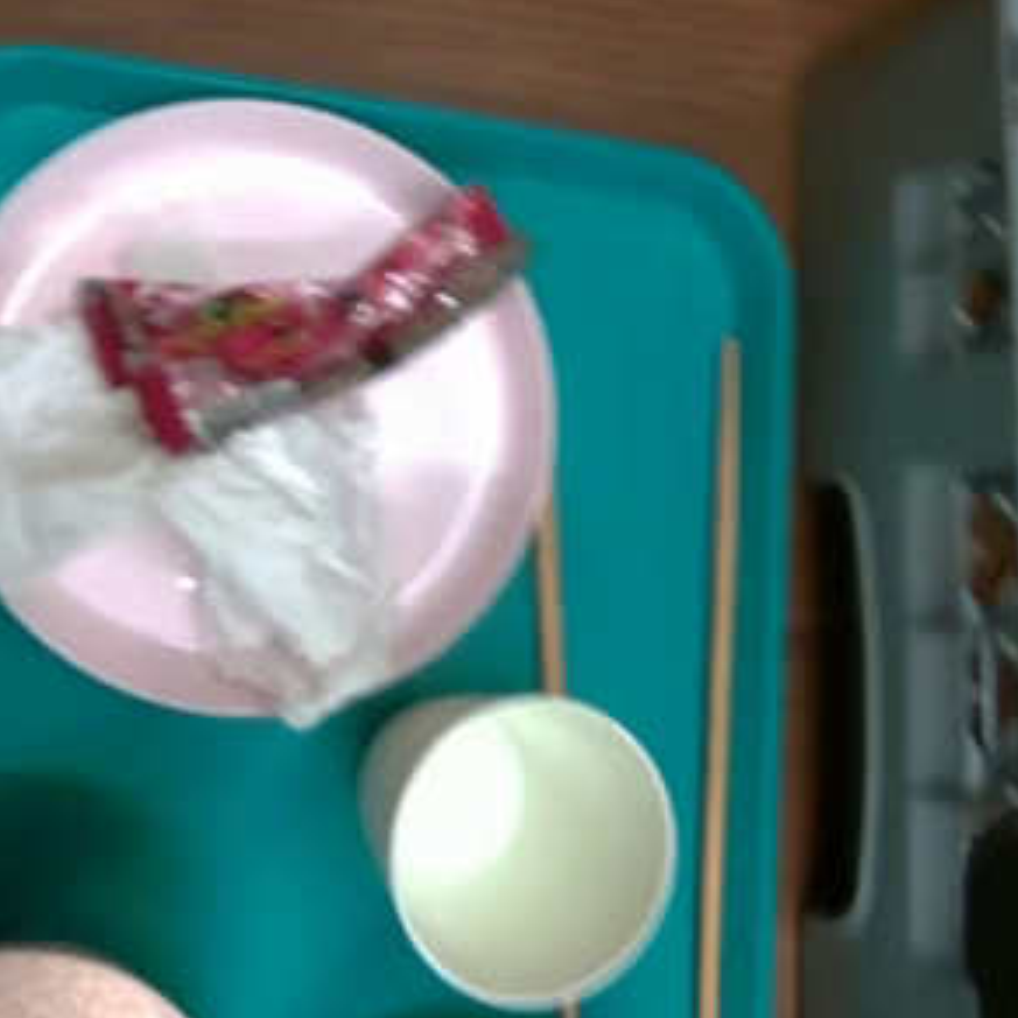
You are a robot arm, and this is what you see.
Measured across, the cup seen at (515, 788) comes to 7.9 cm.
